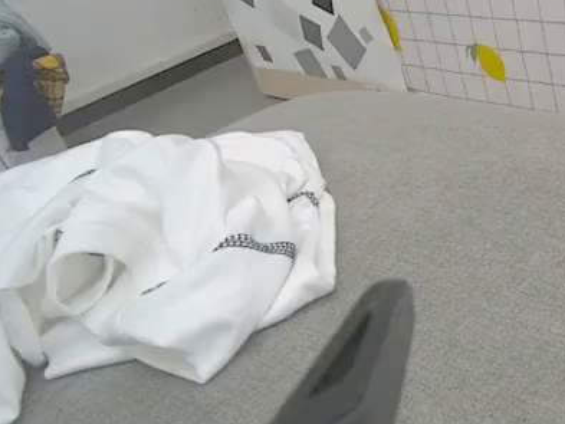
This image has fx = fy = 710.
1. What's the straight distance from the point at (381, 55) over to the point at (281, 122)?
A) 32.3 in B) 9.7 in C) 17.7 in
A
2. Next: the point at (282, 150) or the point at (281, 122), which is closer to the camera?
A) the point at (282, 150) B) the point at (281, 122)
A
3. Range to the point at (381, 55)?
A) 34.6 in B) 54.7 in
B
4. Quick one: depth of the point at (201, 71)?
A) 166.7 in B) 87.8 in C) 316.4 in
B
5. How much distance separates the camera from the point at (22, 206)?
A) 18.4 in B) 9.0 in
A
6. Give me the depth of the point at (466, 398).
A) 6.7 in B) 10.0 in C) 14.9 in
B
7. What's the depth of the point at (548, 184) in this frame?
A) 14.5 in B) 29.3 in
A
